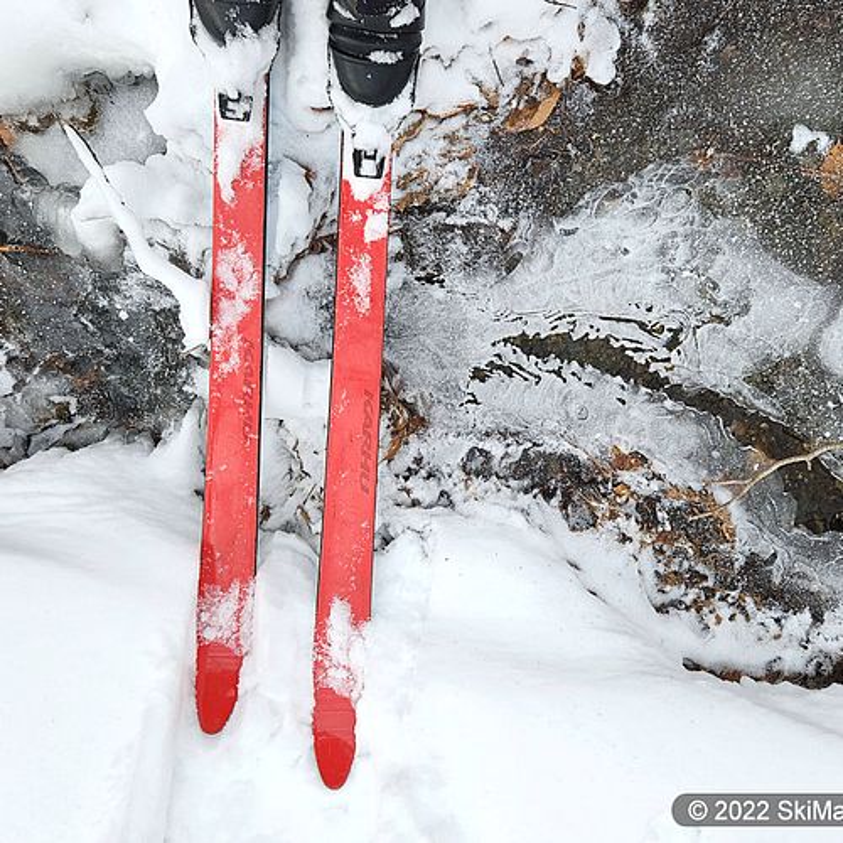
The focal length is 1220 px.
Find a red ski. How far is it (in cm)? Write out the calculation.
Position in the image: (231, 413)
Edges: (221, 727), (246, 100)
Apparent span = sqrt((246 - 221)^2 + (727 - 100)^2) = 627 px
Actual span ≈ 76.0 cm
Depth = focal length * actual span / apparent span = 1220 * 76.0 / 627 = 147.9 cm
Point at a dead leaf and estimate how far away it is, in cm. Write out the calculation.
Position in the image: (535, 108)
Edges: (506, 130), (558, 86)
Apparent span = sqrt((558 - 506)^2 + (130 - 86)^2) = 68 px
Actual span ≈ 8.4 cm
Depth = focal length * actual span / apparent span = 1220 * 8.4 / 68 = 150.7 cm
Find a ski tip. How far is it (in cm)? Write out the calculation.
Position in the image: (216, 685)
Edges: (213, 734), (218, 644)
Apparent span = sqrt((218 - 213)^2 + (734 - 644)^2) = 90 px
Actual span ≈ 10.8 cm
Depth = focal length * actual span / apparent span = 1220 * 10.8 / 90 = 146.4 cm
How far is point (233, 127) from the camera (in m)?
1.403
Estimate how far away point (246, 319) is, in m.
1.452
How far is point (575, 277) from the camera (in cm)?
155.4
